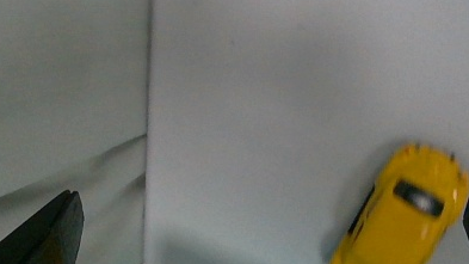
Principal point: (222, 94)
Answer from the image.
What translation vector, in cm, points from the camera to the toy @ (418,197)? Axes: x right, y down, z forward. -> (10.0, 5.3, 24.3)
